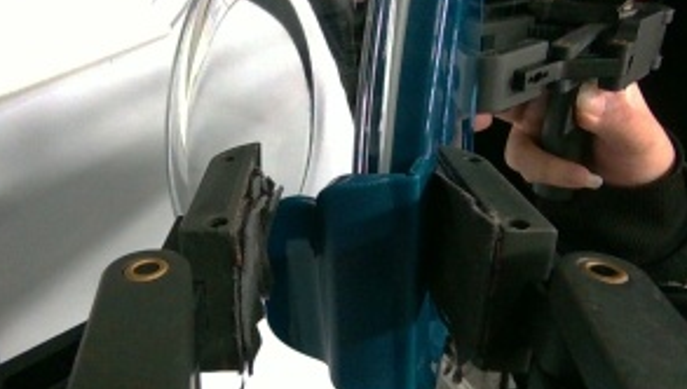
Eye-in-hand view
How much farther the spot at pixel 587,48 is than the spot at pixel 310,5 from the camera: 98 mm.
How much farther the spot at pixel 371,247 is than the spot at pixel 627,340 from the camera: 35 mm.
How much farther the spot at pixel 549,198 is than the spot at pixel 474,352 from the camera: 229 mm.
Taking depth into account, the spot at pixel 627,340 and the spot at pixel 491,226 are 24 mm apart.
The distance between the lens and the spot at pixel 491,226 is 79 mm.
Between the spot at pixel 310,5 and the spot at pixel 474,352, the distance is 90 mm.
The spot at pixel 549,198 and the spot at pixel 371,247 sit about 246 mm from each other.
